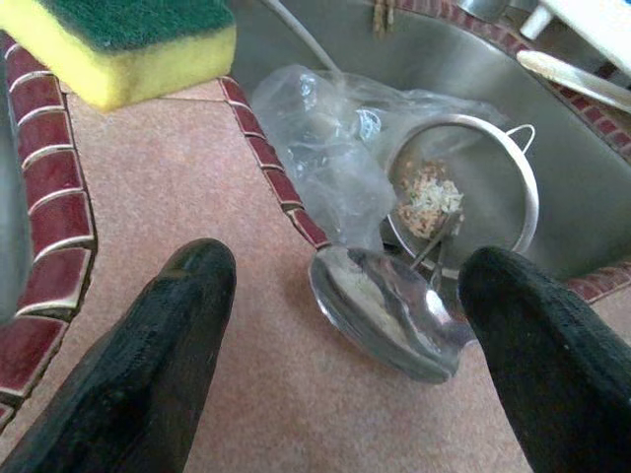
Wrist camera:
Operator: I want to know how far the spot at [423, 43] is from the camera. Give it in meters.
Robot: Around 0.456 m
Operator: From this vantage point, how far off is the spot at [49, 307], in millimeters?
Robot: Around 98 mm
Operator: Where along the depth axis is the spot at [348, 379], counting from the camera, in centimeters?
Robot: Around 11.4 cm
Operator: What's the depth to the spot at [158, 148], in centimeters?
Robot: Around 14.2 cm
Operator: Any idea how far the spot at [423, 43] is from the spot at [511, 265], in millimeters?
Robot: Around 443 mm
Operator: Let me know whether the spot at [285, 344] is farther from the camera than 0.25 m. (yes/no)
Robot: No
